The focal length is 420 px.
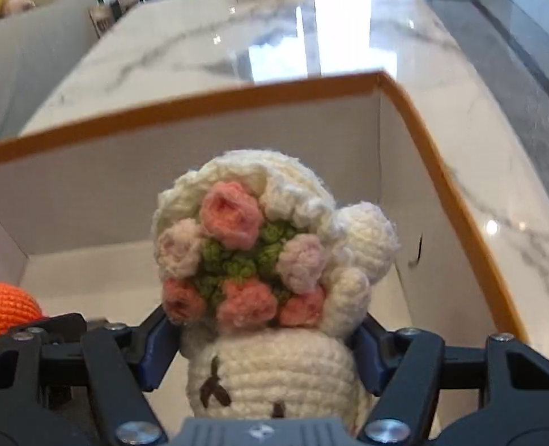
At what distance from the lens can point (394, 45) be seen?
0.50 m

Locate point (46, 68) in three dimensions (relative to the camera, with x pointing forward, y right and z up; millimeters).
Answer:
(1023, -644, 433)

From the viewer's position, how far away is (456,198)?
15.4cm

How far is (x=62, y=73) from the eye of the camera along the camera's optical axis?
1.09 meters

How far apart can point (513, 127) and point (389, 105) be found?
0.98 metres

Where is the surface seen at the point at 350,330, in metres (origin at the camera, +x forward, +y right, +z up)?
(0.110, 0.020, -0.029)

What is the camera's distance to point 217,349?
0.350 ft

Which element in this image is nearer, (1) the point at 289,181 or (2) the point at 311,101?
(1) the point at 289,181

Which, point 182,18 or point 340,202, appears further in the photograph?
point 182,18

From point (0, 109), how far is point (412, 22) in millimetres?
925

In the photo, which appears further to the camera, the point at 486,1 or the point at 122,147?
the point at 486,1

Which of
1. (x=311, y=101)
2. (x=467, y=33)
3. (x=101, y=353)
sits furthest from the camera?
(x=467, y=33)

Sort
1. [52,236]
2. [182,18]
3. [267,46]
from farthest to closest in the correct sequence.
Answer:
[182,18] > [267,46] > [52,236]

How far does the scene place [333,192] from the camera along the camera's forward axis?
0.28 meters

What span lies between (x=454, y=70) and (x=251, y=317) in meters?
0.44

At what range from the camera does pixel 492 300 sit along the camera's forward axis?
0.427 ft

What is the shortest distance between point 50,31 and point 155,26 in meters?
0.63

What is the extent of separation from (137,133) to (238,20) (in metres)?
0.47

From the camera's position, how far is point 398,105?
210 mm

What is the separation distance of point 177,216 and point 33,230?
0.24m

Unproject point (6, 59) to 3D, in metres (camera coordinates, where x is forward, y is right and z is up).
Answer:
(0.893, -0.702, 0.425)

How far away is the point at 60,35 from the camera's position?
1.08 metres

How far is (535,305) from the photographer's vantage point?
0.765ft
